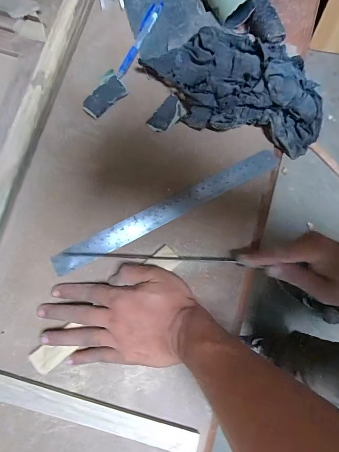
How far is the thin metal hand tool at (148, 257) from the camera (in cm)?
36.8
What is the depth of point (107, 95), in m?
0.393
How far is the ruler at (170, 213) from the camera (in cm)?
38.4
